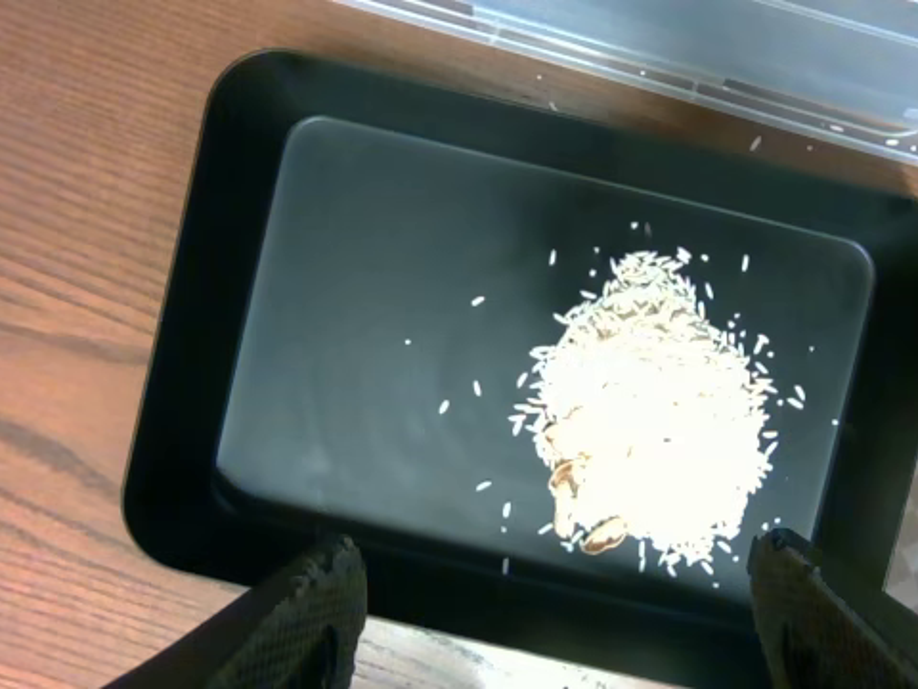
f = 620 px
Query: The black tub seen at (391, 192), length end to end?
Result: Tip to tip, the black tub seen at (391, 192) measures about 27.3 cm.
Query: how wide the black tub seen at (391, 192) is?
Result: The physical width of the black tub seen at (391, 192) comes out to 18.9 cm.
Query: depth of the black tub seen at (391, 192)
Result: Looking through the camera, the black tub seen at (391, 192) is about 25.2 cm away.
